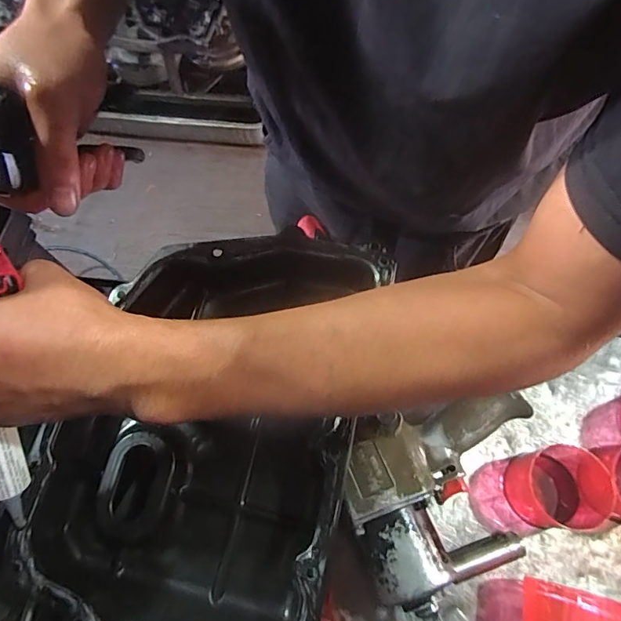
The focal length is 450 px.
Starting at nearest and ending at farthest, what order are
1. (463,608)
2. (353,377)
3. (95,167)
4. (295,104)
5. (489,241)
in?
(353,377), (95,167), (295,104), (463,608), (489,241)

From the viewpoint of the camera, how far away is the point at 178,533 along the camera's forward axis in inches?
13.94

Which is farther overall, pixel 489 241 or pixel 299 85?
pixel 489 241

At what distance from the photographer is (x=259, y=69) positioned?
1.064ft

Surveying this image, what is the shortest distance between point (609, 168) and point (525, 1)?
0.07 metres

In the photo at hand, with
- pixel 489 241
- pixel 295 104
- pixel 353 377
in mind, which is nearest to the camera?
pixel 353 377

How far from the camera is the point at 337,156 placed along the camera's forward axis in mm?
358

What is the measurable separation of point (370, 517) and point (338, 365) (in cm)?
16.1

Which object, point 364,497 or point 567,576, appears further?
point 567,576

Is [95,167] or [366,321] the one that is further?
[95,167]

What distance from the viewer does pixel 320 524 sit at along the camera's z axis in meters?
0.32

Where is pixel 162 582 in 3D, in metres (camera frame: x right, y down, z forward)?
(-0.117, 0.214, 0.340)

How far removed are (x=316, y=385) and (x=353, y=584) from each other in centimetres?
23.4

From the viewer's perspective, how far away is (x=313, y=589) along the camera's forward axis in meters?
0.31

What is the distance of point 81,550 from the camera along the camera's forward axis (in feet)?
1.15

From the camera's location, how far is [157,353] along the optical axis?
22.5 centimetres

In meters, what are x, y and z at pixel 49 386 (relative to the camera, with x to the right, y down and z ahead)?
(-0.133, 0.039, 0.221)

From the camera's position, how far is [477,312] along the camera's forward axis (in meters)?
0.24

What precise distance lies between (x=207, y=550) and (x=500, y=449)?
277 millimetres

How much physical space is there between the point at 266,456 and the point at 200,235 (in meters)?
1.23

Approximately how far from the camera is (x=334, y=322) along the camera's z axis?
0.24 m

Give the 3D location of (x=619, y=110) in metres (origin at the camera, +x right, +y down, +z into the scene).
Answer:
(0.116, -0.075, 0.183)
